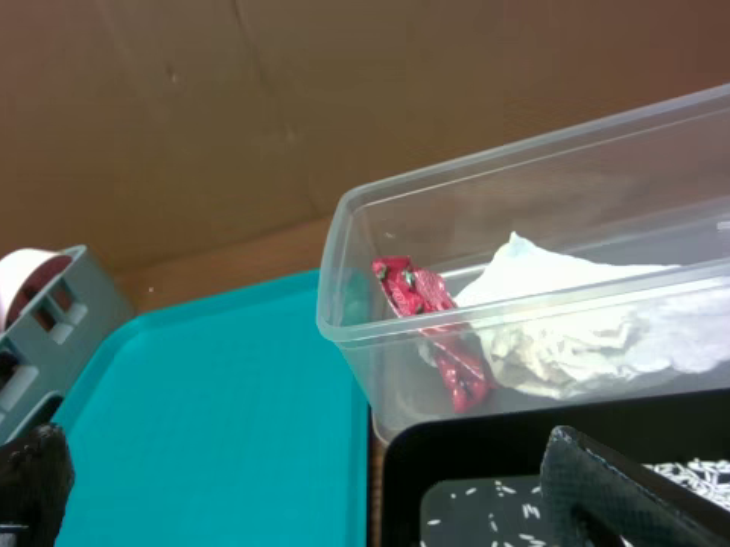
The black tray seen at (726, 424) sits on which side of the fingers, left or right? right
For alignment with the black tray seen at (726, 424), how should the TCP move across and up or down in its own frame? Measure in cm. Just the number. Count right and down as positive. [20.4, 9.5]
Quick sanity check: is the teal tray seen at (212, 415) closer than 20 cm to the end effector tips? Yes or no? no
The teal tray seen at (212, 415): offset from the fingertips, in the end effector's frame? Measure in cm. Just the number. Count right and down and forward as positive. [-7.8, 20.6, 24.9]
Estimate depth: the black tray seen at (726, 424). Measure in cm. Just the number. 23.7
